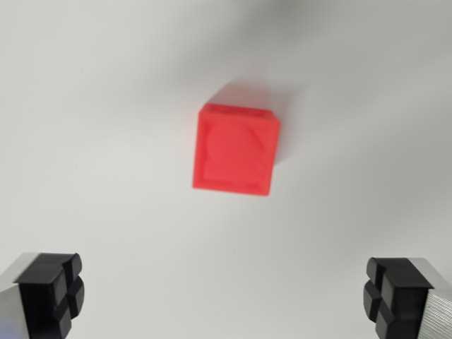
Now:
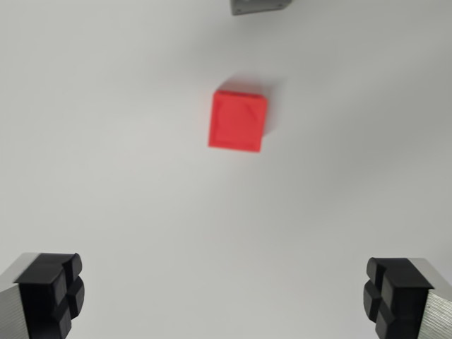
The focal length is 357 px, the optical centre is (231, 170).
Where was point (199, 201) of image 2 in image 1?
[184, 254]
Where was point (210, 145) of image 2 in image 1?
[196, 186]
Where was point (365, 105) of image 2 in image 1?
[415, 124]
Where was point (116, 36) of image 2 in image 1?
[62, 28]
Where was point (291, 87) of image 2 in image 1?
[311, 100]
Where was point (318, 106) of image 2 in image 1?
[350, 125]
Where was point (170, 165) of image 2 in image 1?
[143, 206]
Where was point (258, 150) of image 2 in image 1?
[265, 193]
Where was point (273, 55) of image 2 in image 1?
[286, 54]
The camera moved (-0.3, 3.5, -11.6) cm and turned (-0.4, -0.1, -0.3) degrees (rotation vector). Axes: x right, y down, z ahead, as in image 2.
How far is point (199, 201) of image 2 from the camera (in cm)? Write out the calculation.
Same point in image 1: (184, 254)
Lens distortion: small
With the camera's turn undone = (184, 254) rotated by (0.4, 0.1, 0.3) degrees = (184, 251)
Parallax in y = 251 − 201 = 50 px
Pixels from centre = 251 − 170 = 81 px
Depth = (focal length × move down − pixels from centre × move ahead) / parallax = (357 × 3.5 − 81 × (-11.6)) / 50 = (1249.5 − (-939.6)) / 50 = 2189.1 / 50 = 43.8 cm
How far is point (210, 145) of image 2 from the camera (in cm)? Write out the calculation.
Same point in image 1: (196, 186)
Lens distortion: small
With the camera's turn undone = (196, 186) rotated by (0.4, 0.1, 0.3) degrees = (197, 183)
Parallax in y = 183 − 145 = 38 px
Pixels from centre = 183 − 170 = 13 px
Depth = (focal length × move down − pixels from centre × move ahead) / parallax = (357 × 3.5 − 13 × (-11.6)) / 38 = (1249.5 − (-150.8)) / 38 = 1400.3 / 38 = 36.9 cm
